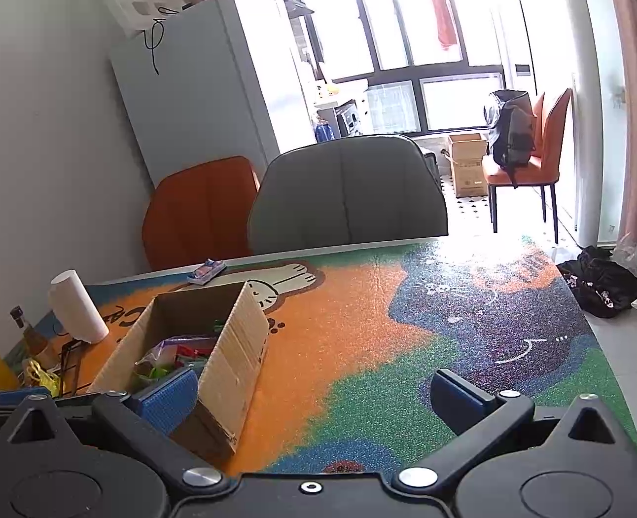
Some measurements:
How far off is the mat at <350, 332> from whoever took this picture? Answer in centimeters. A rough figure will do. 49 cm.
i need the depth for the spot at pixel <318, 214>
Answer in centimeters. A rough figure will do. 91 cm.
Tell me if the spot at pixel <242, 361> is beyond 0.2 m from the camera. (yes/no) Yes.
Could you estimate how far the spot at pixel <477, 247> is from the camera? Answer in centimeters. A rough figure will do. 60 cm.
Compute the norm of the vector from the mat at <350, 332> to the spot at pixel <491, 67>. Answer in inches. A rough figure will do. 124 in.
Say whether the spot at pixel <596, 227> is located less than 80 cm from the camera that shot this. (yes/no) No.
